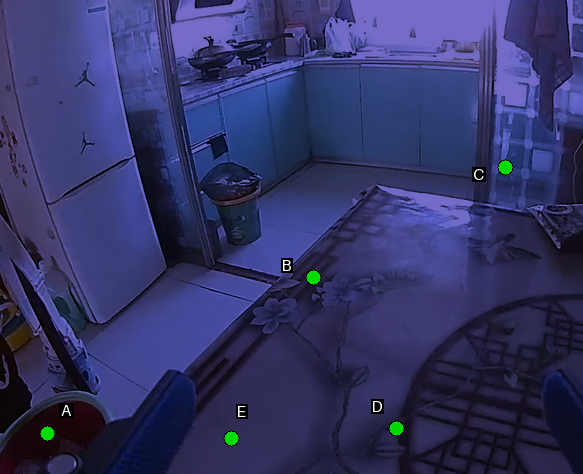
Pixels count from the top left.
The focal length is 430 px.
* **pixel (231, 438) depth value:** 37.5 centimetres
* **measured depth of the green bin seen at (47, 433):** 53.7 centimetres
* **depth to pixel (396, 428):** 35.5 centimetres
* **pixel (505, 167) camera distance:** 112.7 centimetres
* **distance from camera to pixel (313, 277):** 58.5 centimetres
